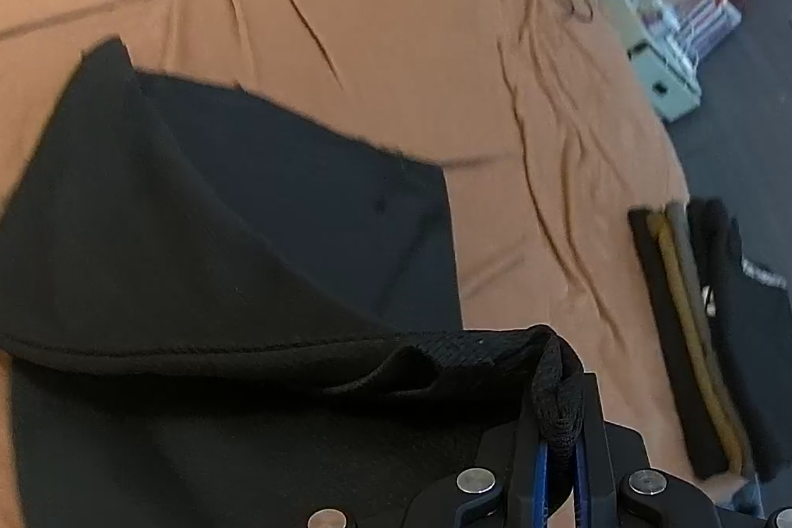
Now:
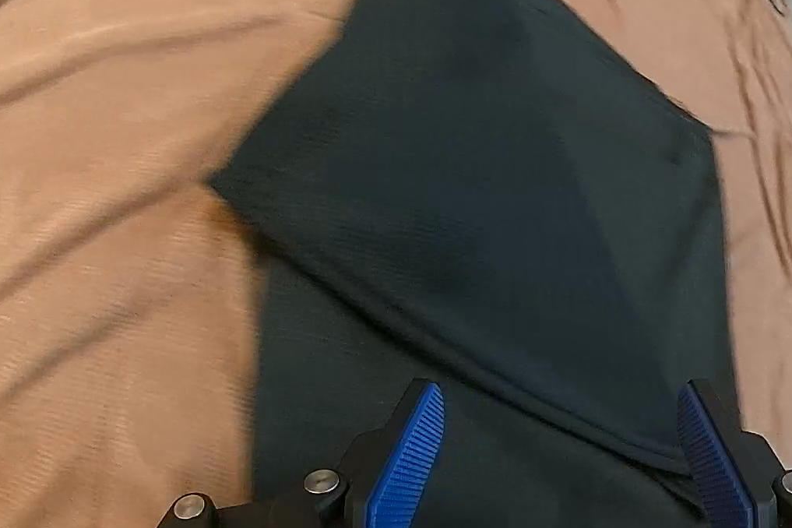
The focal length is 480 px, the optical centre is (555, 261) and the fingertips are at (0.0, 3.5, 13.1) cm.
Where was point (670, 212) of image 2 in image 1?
[376, 258]
